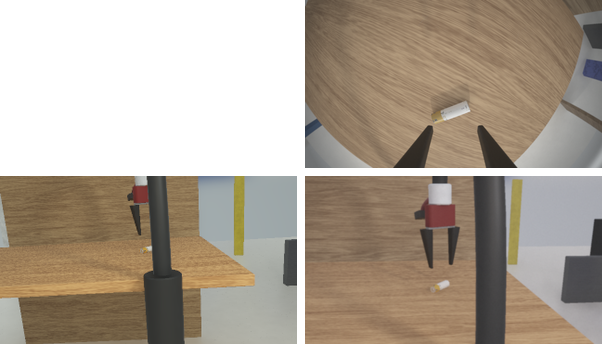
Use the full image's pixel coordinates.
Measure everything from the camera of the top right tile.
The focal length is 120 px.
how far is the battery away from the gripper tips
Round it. 5 cm.
